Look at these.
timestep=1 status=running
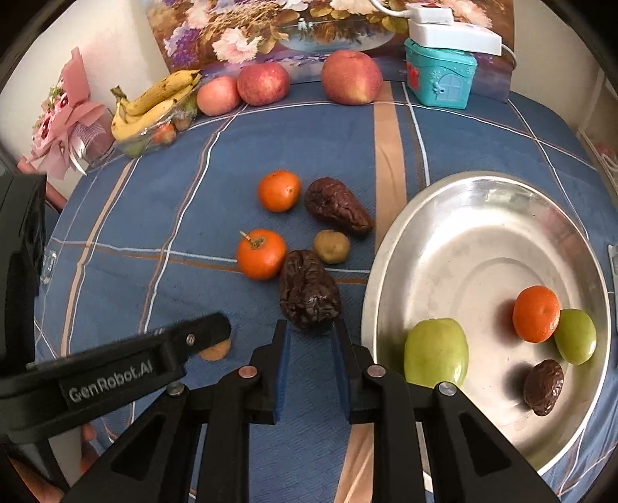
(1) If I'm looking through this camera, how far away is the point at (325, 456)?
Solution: 11.6 centimetres
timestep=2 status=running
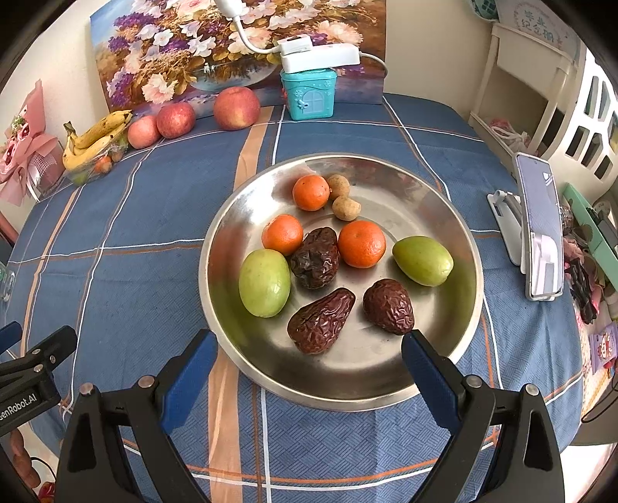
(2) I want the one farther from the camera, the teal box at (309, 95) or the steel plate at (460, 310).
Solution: The teal box
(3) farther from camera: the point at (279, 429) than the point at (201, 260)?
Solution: No
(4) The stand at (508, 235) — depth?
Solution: 20.6 centimetres
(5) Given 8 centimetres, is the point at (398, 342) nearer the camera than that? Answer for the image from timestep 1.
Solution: No
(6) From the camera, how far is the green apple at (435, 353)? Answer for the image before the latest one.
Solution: 10.3 centimetres
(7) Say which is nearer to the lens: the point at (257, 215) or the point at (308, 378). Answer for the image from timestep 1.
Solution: The point at (308, 378)
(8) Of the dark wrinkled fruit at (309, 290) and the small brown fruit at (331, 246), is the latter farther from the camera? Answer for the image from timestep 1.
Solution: Yes
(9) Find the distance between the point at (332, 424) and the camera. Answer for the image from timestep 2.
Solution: 13.9 centimetres
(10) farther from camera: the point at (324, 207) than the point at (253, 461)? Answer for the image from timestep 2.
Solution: Yes
